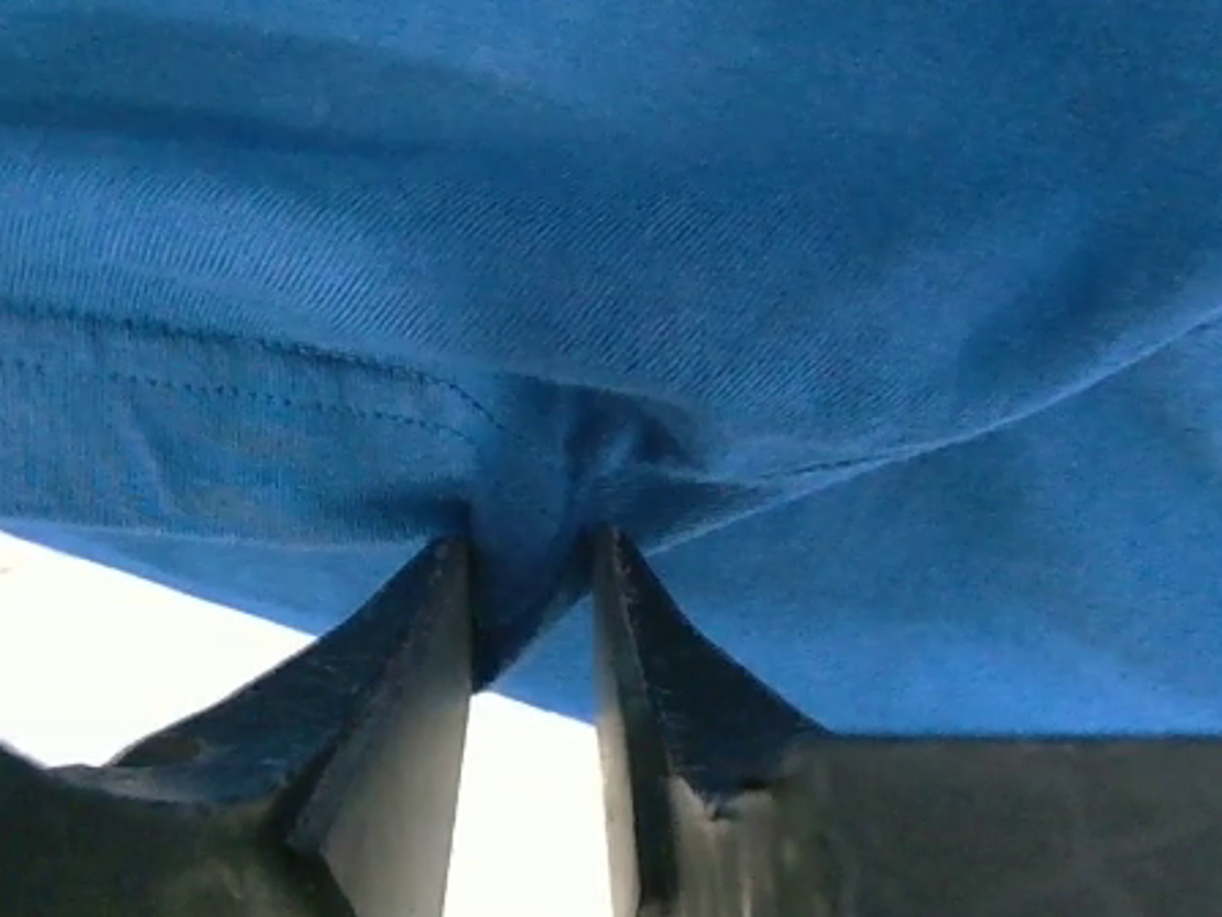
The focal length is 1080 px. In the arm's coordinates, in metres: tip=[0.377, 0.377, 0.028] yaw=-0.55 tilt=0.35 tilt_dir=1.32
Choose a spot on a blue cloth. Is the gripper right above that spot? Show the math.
Blue cloth: at (230, 184)
Spot straight below the gripper: (532, 556)
Gap right in the image ≈ -0.036 m
Gap up in the image ≈ 0.051 m
Image right, in the arm's axes = (cos(yaw), sin(yaw)) = (cos(-0.55), sin(-0.55)) = (0.853, -0.523)
Image up, in the arm's axes = (-sin(yaw), cos(yaw)) = (0.523, 0.853)
Move = gap right × image right + gap up × image up = -0.036 × (0.853, -0.523) + 0.051 × (0.523, 0.853) = (-0.004, 0.062) m
New position = tip + move = (0.377, 0.377) + (-0.004, 0.062) = (0.373, 0.439) m
Distance to move = √((-0.004)² + 0.062²) = 0.062 m
Lined up (within 0.02 m)? 0.062 ≥ 0.02, so no
